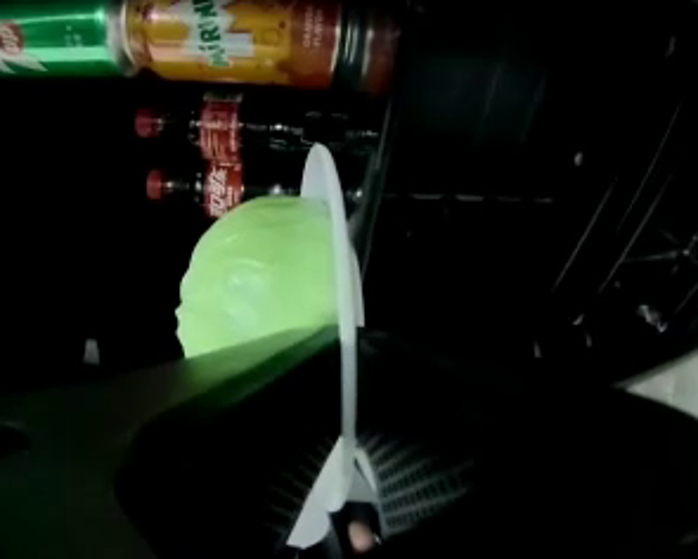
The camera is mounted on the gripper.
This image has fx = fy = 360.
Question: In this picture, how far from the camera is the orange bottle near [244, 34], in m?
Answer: 0.14 meters.

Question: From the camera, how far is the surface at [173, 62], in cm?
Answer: 14 centimeters.

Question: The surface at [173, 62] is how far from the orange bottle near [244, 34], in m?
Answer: 0.04 meters.

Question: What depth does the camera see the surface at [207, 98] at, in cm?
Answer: 25 centimeters.

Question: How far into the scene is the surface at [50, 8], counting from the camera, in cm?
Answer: 11 centimeters.

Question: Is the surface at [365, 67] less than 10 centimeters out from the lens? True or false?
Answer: False.

